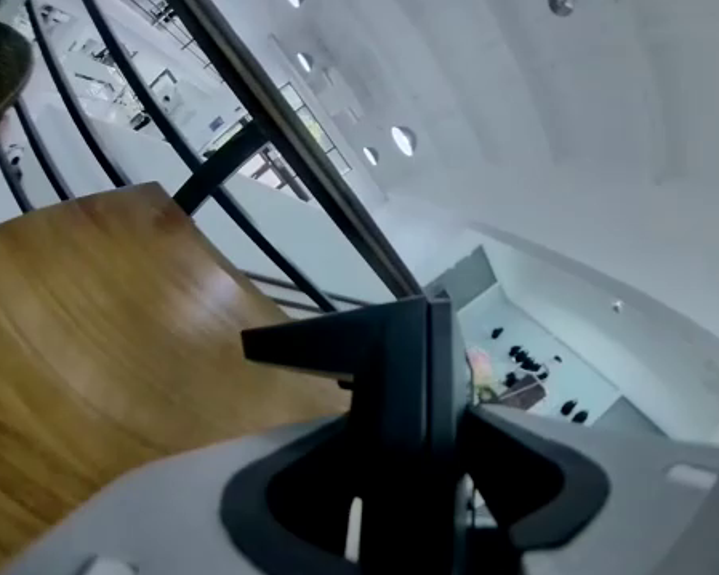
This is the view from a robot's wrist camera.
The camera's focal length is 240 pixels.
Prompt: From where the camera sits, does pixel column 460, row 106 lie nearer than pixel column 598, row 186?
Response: nope

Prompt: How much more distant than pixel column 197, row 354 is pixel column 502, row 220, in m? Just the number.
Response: 2.74

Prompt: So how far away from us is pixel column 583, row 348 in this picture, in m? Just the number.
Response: 3.18

